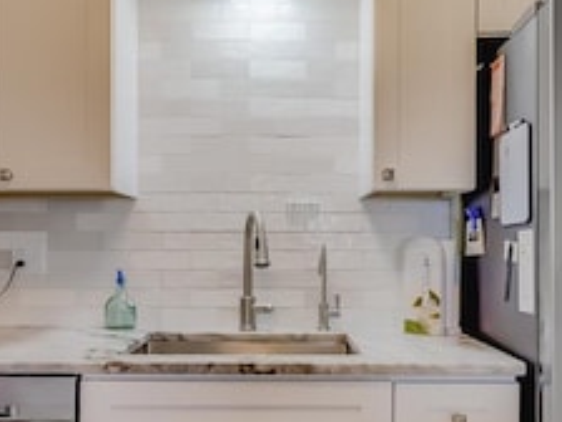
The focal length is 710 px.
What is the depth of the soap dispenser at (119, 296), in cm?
240.2
